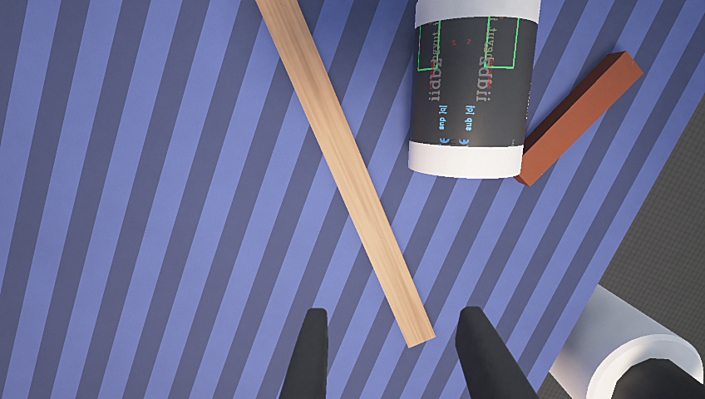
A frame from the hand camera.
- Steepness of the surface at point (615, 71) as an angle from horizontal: 0°
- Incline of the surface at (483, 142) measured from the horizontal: 4°
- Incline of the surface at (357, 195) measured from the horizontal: 0°
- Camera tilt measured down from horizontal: 75°
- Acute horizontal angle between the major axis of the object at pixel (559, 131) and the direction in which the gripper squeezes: 47°
